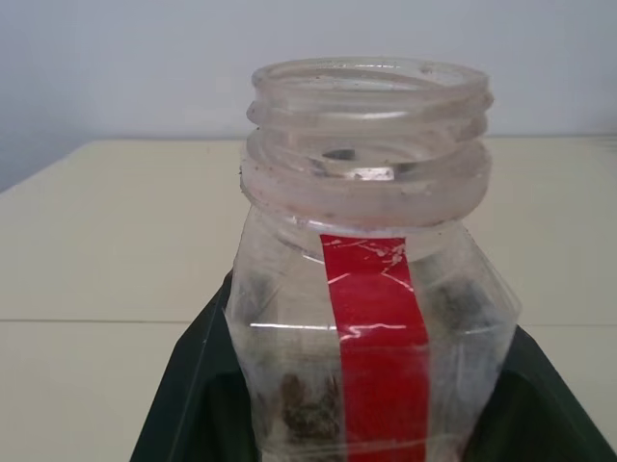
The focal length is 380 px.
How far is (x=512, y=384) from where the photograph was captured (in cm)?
6.4

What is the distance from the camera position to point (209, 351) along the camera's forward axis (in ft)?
0.211

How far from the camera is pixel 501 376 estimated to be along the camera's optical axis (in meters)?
0.065

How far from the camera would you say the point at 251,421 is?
0.210ft

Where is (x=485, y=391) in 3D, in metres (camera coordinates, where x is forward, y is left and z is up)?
(0.065, -0.030, -0.027)

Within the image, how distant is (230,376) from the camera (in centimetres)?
6.0

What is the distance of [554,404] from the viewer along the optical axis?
0.197ft

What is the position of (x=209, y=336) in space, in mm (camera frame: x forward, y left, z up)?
(68, 18, -19)

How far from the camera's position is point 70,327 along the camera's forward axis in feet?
0.812

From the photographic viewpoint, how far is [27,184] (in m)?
0.481

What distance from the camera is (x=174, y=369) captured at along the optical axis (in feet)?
0.209

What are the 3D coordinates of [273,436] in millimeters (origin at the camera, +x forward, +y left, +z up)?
(65, 7, -35)
